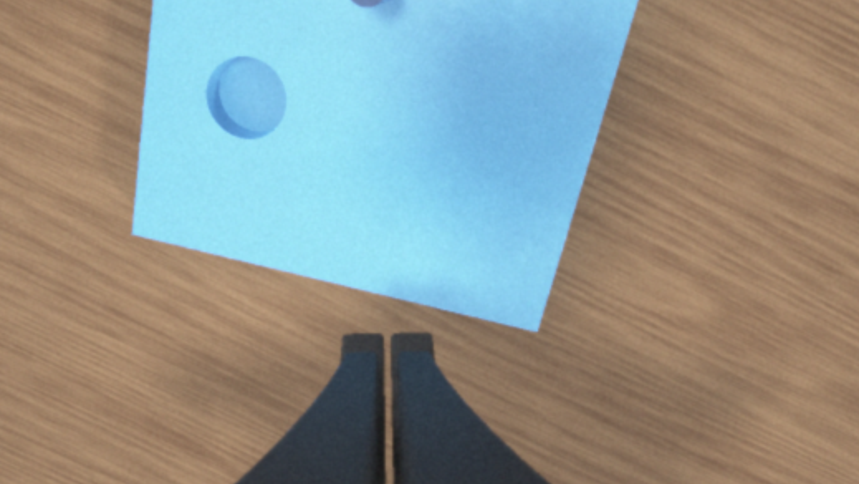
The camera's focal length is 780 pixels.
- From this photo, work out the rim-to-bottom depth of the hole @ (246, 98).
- 0.3 inches
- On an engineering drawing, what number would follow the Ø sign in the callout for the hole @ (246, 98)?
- 0.7 inches
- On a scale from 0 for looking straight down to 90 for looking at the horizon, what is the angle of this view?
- 20 degrees
